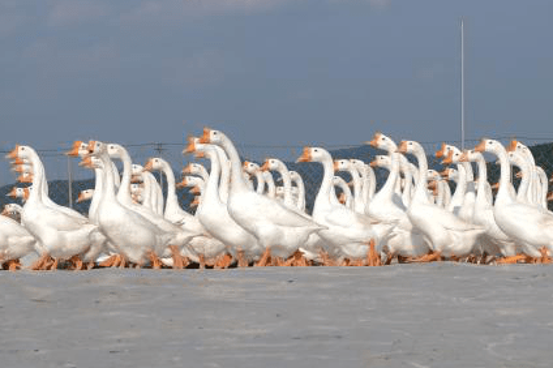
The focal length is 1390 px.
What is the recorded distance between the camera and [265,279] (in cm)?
1184

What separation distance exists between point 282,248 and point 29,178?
6.44 m

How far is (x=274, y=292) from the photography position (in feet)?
35.6

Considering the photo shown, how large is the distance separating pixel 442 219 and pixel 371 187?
6079mm

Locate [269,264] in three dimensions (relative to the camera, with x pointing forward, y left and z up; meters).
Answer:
(15.58, 0.08, -0.90)

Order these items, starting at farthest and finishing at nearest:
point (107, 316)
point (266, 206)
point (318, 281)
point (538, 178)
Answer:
point (538, 178)
point (266, 206)
point (318, 281)
point (107, 316)

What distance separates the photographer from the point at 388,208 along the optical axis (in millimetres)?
18566

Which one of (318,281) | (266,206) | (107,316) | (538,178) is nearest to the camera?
(107,316)

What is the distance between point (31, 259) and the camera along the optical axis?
2158 cm

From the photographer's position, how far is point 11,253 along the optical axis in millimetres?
17711

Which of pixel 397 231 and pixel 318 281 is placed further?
pixel 397 231

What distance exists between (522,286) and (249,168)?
47.1 feet

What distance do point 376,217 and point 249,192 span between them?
325cm

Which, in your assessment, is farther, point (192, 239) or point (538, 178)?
point (538, 178)

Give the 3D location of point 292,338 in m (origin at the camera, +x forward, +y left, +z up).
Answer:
(8.89, -0.10, -0.99)

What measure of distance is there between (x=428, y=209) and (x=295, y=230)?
1746 millimetres

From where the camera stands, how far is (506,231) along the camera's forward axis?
15.9 m

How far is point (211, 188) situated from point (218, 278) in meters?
4.25

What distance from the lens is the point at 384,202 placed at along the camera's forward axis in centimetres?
1874

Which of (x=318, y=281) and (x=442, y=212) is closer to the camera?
(x=318, y=281)

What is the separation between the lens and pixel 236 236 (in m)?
16.0

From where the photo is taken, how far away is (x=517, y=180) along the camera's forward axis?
107 feet

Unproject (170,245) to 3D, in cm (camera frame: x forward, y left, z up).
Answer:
(1644, 125, -73)
